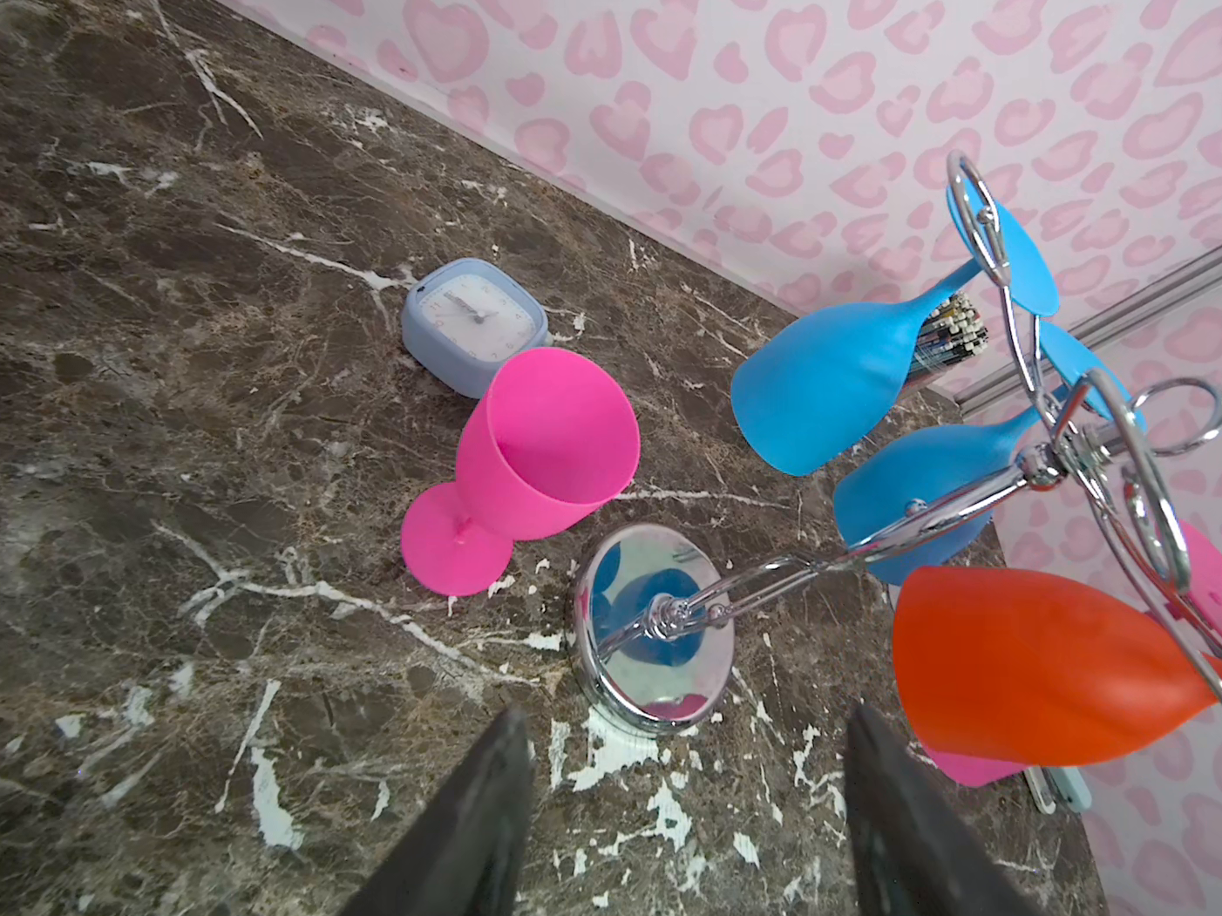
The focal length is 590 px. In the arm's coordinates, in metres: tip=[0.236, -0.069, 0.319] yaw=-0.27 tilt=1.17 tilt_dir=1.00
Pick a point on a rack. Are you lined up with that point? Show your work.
Rack: at (655, 625)
Where the gripper would land, going straight down: (323, 815)
Error right in the image ≈ 0.181 m
Error up in the image ≈ 0.111 m
Image right, in the arm's axes = (cos(yaw), sin(yaw)) = (cos(-0.27), sin(-0.27)) = (0.964, -0.267)
Image up, in the arm's axes = (-sin(yaw), cos(yaw)) = (0.267, 0.964)
Move = error right * image right + error up * image up = 0.181 * (0.964, -0.267) + 0.111 * (0.267, 0.964) = (0.204, 0.059) m
Target = tip + move = (0.236, -0.069) + (0.204, 0.059) = (0.440, -0.010) m
Length of the move = sqrt(0.204^2 + 0.059^2) = 0.212 m
Lined up (within 0.02 m)? 0.212 >= 0.02, so no
